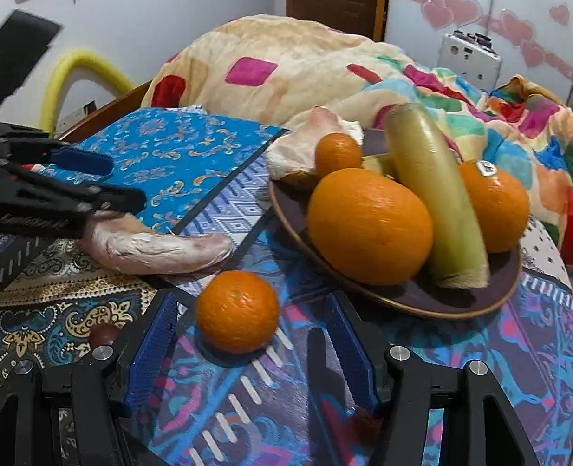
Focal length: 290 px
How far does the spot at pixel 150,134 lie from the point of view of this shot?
around 26.2 cm
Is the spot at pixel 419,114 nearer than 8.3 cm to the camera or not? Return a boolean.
false
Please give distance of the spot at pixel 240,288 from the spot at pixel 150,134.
around 22.8 cm
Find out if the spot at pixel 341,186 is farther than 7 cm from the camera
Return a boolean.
true
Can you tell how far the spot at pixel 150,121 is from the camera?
around 27.8 cm
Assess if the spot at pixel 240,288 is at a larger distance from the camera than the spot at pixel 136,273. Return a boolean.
false
